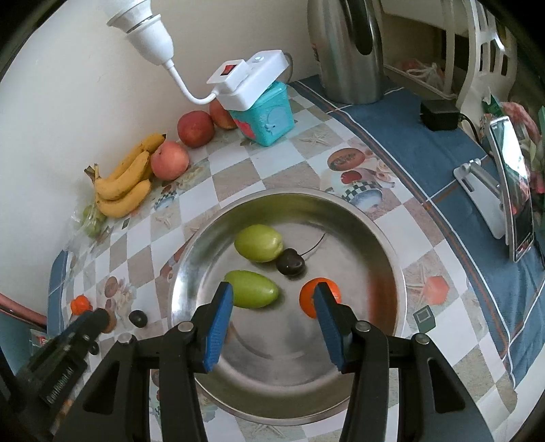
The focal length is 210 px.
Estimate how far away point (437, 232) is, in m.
0.17
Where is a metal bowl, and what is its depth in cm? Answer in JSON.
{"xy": [275, 375], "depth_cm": 16.9}
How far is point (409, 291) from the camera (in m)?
0.16
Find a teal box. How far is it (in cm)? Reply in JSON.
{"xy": [269, 118], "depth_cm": 26.5}
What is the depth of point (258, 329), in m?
0.20
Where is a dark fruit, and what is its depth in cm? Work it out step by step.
Location: (290, 263)
Edge pixels: (280, 253), (300, 273)
Apparent size = √((300 − 280)² + (273 − 253)²) = 28 px
Physical size ≈ 2.7 cm
Distance = focal length × physical size ÷ apparent size = 210 × 2.7 ÷ 28 = 20.2 cm
